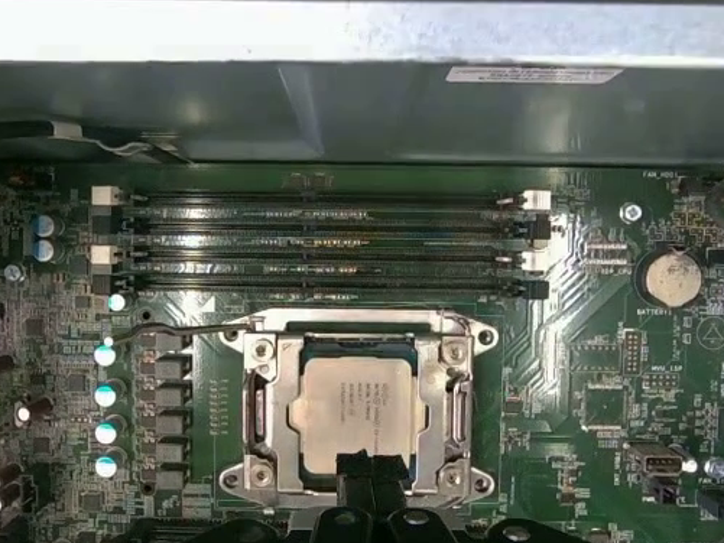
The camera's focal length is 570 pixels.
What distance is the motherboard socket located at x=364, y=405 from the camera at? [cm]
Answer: 21.0 cm.
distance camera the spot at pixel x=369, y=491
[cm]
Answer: 13.4 cm.
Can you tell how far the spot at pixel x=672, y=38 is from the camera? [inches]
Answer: 2.5 in.
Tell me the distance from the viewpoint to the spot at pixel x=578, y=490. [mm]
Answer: 223 mm.
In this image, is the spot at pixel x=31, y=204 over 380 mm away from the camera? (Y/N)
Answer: N.
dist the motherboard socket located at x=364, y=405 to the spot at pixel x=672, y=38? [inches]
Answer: 6.6 in.
